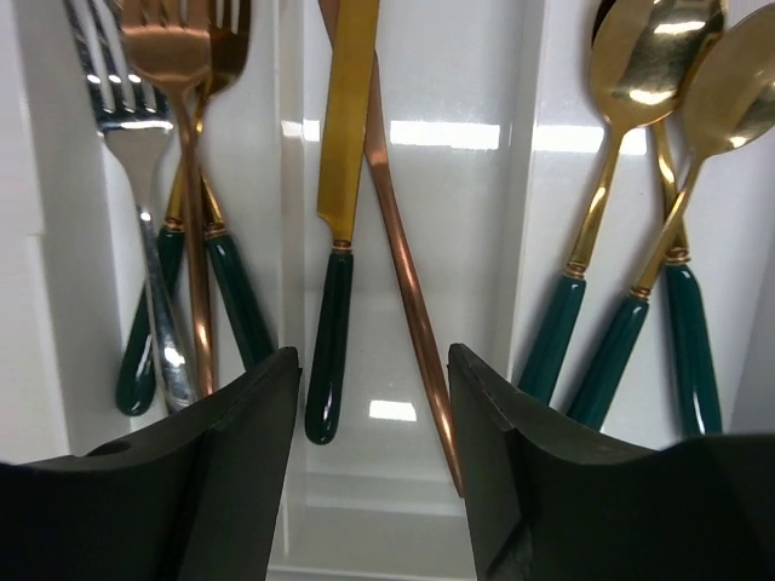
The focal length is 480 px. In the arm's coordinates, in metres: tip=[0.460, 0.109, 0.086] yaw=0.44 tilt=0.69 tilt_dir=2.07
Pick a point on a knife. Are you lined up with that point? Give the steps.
Knife: pixel (356, 21)
Going straight down, the gripper lands at: (383, 320)
Offset right in the picture ≈ -0.006 m
Offset up in the picture ≈ 0.109 m
Picture right, in the arm's axes = (cos(yaw), sin(yaw)) = (cos(0.44), sin(0.44)) = (0.905, 0.426)
Picture up, in the arm's axes = (-sin(yaw), cos(yaw)) = (-0.426, 0.905)
Move = offset right · picture right + offset up · picture up = -0.006 · (0.905, 0.426) + 0.109 · (-0.426, 0.905) = (-0.052, 0.096) m
Goal = tip + move = (0.460, 0.109) + (-0.052, 0.096) = (0.408, 0.205) m
Distance to move = √((-0.052)² + 0.096²) = 0.109 m
Lined up (within 0.02 m)? 0.109 ≥ 0.02, so no
